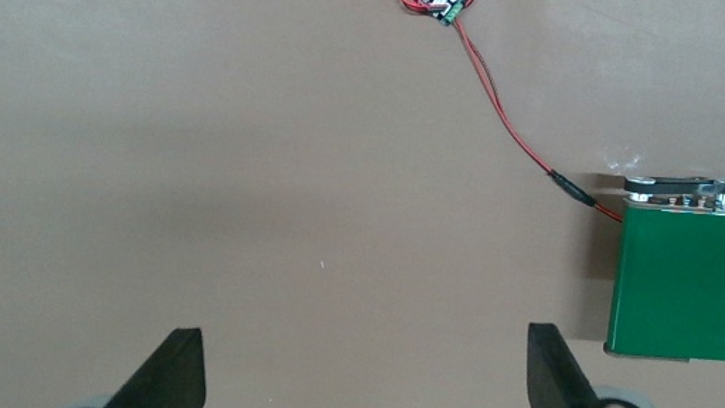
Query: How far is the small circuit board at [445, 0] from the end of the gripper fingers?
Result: 435 mm.
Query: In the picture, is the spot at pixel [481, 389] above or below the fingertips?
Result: Below.
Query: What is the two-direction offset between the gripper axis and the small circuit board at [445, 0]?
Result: Right by 51 mm; up by 158 mm.
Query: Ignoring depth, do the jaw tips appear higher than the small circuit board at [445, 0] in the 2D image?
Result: No.
